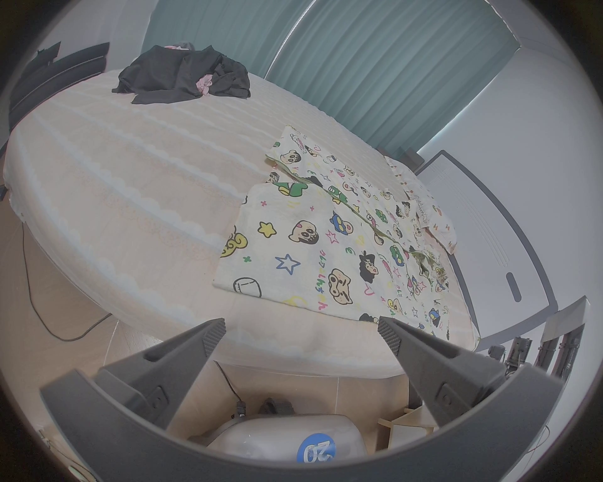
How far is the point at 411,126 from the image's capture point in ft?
4.017

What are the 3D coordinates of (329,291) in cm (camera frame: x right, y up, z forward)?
(3.5, -6.1, 19.1)

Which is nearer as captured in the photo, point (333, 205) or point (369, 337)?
point (369, 337)

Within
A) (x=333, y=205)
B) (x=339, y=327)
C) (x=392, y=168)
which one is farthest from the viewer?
(x=392, y=168)

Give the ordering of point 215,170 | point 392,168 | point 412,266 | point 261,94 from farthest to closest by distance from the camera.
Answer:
point 392,168 > point 261,94 > point 412,266 > point 215,170

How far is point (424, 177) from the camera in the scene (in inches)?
45.53

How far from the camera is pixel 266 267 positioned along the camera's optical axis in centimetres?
16.4

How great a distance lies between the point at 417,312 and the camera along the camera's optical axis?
27.6cm

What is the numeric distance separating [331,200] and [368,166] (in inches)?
20.73

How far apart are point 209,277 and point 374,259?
0.870 feet

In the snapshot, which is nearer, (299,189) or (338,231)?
(299,189)

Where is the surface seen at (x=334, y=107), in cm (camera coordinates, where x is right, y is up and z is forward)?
(30.9, 123.1, 121.3)

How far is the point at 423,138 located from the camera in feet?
4.174

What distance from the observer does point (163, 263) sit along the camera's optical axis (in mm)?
119

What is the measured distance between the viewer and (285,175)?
281 millimetres

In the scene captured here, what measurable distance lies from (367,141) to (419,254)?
5.022 ft

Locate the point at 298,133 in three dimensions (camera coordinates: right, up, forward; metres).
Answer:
(-0.006, 0.296, 0.398)

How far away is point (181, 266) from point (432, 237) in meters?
0.960

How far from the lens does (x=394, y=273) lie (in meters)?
0.300

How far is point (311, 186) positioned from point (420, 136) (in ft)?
6.264

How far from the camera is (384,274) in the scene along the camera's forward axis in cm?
27.7

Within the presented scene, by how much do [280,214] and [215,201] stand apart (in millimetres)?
81

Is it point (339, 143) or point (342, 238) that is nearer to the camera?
point (342, 238)
